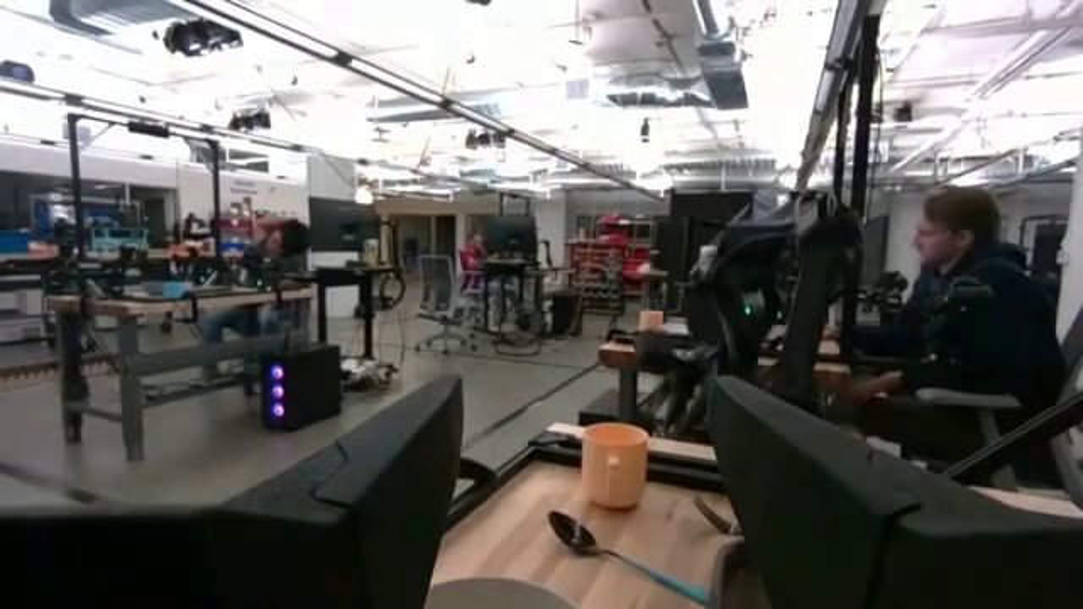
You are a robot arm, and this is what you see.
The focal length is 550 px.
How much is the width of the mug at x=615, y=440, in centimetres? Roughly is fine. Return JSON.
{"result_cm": 8}
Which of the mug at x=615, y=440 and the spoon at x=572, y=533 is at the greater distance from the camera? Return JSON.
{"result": "mug"}
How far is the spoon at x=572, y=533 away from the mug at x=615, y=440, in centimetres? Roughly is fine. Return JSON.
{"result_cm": 17}
